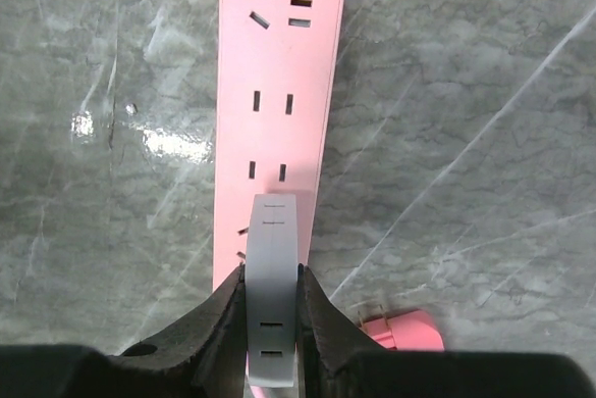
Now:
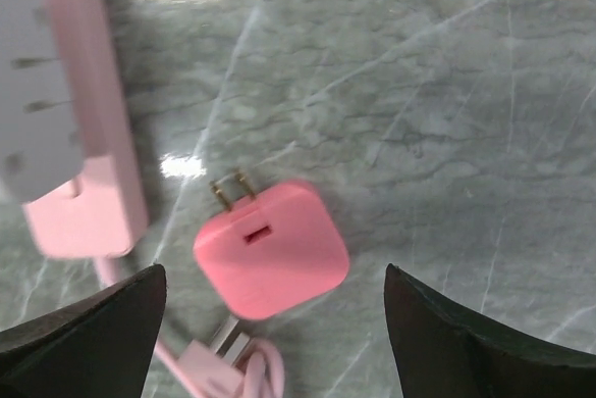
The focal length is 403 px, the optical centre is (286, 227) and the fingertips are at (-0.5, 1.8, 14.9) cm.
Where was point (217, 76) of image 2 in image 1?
[379, 232]
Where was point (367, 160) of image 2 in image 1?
[477, 302]
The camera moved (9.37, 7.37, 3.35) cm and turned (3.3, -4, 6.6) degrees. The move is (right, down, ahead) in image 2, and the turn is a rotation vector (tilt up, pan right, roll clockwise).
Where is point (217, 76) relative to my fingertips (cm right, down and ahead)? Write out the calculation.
In image 1: (379, 232)
Lens distortion: small
Without the rotation = (379, 232) rotated by (-3.3, 4, -6.6) degrees = (411, 243)
Disparity in x = 411 - 217 = 194 px
Pixels from centre = 411 - 286 = 125 px
Depth = (focal length · move right - pixels from centre · move ahead) / disparity = (403 · 9.37 - 125 · 3.35) / 194 = (3776.11 - 418.75) / 194 = 3357.36 / 194 = 17.3 cm
Right of the camera = (x - centre x) · depth / focal length = (217 - 286) · 17.3 / 403 = -3.0 cm
Down from the camera = (y - centre y) · depth / focal length = (76 - 227) · 17.3 / 403 = -6.5 cm
Offset = (right, down, depth) - fingertips = (-3.0, -6.5, 17.3) - (-0.5, 1.8, 14.9) = (-2.5, -8.3, 2.4) cm
Would closing now pinch that exact spot? no
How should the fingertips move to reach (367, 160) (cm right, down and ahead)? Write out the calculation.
In image 1: (477, 302)
Lens distortion: small
Without the rotation = (477, 302) rotated by (-3.3, 4, -6.6) degrees = (524, 304)
Disparity in x = 524 - 367 = 157 px
Pixels from centre = 524 - 286 = 238 px
Depth = (focal length · move right - pixels from centre · move ahead) / disparity = (403 · 9.37 - 238 · 3.35) / 157 = (3776.11 - 797.3) / 157 = 2978.81 / 157 = 19.0 cm
Right of the camera = (x - centre x) · depth / focal length = (367 - 286) · 19.0 / 403 = 3.8 cm
Down from the camera = (y - centre y) · depth / focal length = (160 - 227) · 19.0 / 403 = -3.2 cm
Offset = (right, down, depth) - fingertips = (3.8, -3.2, 19.0) - (-0.5, 1.8, 14.9) = (4.3, -5.0, 4.1) cm
Would closing now pinch that exact spot? no
